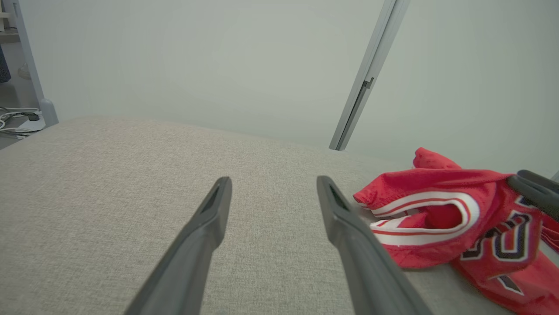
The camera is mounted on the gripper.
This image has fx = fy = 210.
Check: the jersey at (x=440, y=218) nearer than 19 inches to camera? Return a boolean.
True

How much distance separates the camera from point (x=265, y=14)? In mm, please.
About 560 millimeters.

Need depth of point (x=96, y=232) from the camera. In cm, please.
Approximately 18.5 centimeters.

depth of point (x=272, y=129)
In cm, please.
Roughly 72.2 centimeters.

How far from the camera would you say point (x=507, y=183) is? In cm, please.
About 19.8 centimeters.

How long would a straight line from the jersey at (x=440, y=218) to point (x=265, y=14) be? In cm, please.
Around 58.5 centimeters, point to point.

